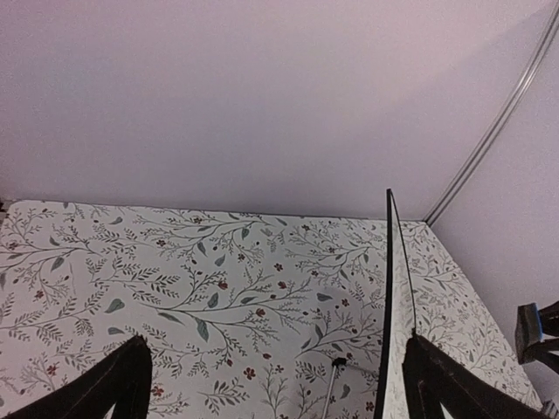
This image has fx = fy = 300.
Give me the range from the camera to point (347,110).
Depth: 53.5 cm.
What's the as-the-crow-flies distance from point (125,269) to point (444,181)?
I'd say 87.6 cm.
Estimate the distance from the camera to point (162,253).
About 46.2 cm.
